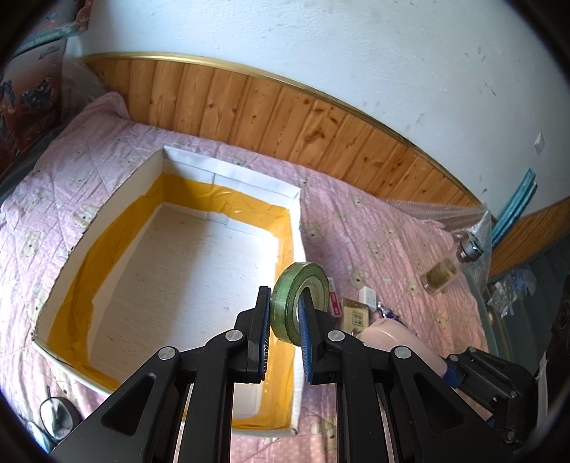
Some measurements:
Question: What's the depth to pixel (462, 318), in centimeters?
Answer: 45.4 centimeters

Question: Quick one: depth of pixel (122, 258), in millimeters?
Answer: 243 millimeters

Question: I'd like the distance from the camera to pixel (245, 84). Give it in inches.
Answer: 18.1 inches

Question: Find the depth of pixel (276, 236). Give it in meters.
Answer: 0.372 meters

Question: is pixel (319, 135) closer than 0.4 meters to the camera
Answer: no

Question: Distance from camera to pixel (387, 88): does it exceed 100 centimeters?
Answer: no

